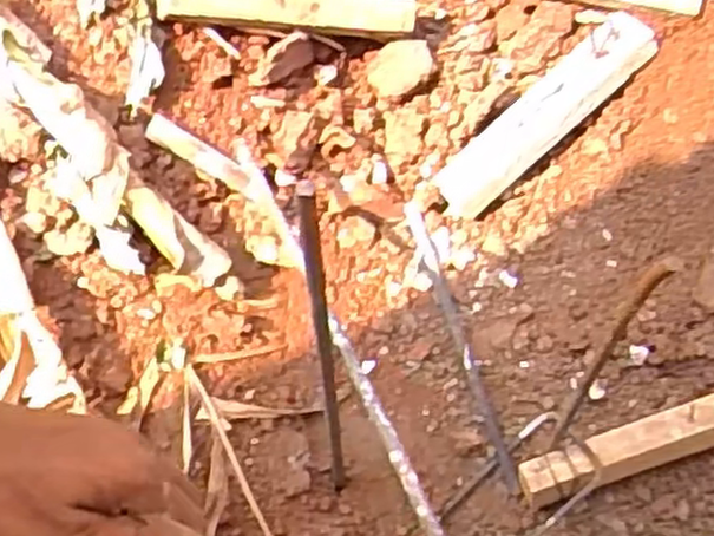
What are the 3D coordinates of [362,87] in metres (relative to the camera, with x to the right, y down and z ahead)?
(0.007, -0.211, 1.089)

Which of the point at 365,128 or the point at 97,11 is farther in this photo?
the point at 365,128

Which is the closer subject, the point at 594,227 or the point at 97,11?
the point at 97,11

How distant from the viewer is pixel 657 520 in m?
1.084

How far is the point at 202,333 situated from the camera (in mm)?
1004

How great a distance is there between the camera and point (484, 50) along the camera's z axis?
3.622 feet

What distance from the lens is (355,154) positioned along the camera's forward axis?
42.09 inches

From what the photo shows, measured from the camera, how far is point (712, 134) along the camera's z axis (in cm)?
104.3

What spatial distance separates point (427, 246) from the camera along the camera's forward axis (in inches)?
41.92

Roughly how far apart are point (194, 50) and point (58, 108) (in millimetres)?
164

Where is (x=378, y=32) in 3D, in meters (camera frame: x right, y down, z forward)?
(0.024, -0.267, 1.051)

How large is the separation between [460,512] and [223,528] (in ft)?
0.903

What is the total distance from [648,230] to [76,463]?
85.3 centimetres

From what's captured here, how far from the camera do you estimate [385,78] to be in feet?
3.555

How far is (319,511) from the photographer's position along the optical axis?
1053 mm

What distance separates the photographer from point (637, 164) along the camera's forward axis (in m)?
1.067

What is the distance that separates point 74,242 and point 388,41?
0.418 meters

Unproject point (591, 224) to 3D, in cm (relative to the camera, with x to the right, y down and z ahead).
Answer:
(27.2, -5.0, 108.4)

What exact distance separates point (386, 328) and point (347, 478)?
177mm

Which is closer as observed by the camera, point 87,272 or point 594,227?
point 87,272

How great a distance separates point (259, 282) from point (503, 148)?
1.025ft
